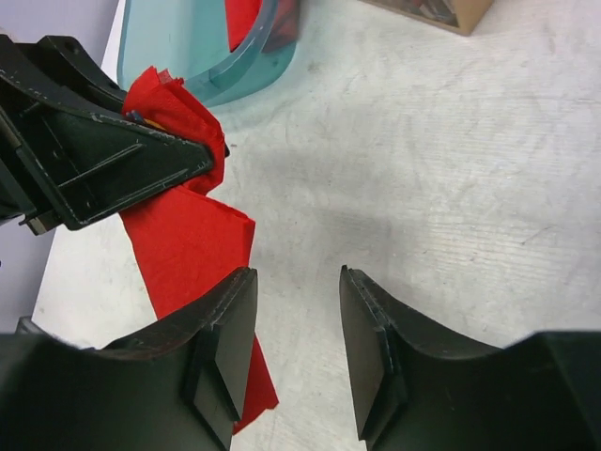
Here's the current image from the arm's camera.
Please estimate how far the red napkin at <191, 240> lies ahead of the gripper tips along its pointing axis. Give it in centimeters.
Approximately 3.2 cm.
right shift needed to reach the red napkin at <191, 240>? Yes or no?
No.
